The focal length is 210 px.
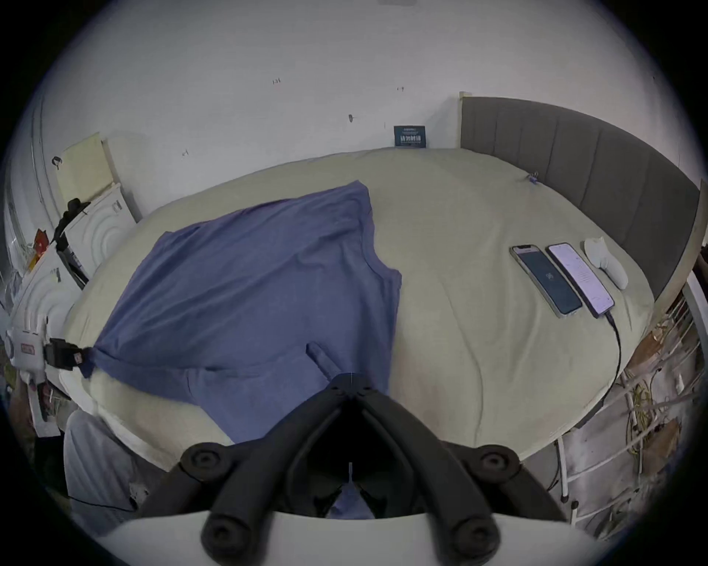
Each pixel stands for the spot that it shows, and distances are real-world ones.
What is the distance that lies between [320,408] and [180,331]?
0.264 metres

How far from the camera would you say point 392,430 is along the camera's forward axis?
6.0cm

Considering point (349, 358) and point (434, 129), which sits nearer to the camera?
point (349, 358)

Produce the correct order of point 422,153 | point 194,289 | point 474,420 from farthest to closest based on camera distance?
point 422,153
point 194,289
point 474,420

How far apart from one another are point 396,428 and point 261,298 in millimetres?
239

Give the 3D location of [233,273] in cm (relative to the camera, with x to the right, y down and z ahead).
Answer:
(-19.3, -1.6, 30.1)

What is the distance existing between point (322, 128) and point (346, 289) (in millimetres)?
1014

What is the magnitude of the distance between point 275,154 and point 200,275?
0.932 metres

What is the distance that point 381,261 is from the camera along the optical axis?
0.287 meters

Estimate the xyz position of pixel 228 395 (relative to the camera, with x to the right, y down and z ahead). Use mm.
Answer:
(-121, 108, 159)

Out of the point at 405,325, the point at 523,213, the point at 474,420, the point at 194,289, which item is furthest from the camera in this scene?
the point at 523,213

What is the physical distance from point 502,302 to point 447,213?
21.2 centimetres

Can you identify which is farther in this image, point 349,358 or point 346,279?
point 346,279

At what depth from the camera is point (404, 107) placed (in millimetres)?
808

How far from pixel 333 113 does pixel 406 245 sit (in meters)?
0.959

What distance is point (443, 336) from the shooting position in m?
0.204

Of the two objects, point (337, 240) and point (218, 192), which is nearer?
point (337, 240)

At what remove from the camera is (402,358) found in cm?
19.4

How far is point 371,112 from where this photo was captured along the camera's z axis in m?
0.826

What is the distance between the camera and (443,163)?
60.1 centimetres

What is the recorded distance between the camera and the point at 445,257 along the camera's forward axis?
0.281 m

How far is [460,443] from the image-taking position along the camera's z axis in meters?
0.131

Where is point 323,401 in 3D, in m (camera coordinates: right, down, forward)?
(-0.013, 0.050, 0.080)
